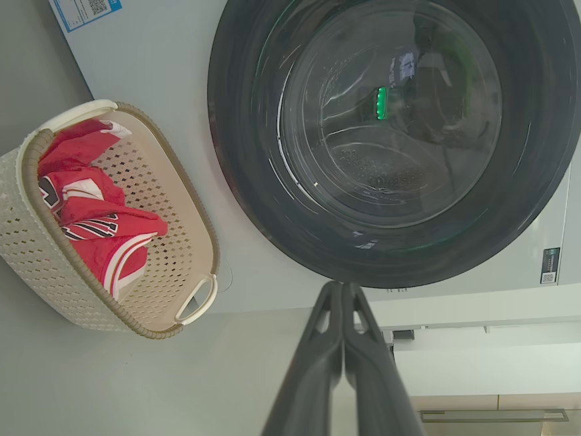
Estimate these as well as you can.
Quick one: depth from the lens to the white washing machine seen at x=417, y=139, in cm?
51 cm
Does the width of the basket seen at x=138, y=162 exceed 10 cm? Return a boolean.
true
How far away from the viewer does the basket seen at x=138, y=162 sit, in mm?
471 mm
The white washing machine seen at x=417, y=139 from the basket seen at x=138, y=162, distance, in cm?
42 cm
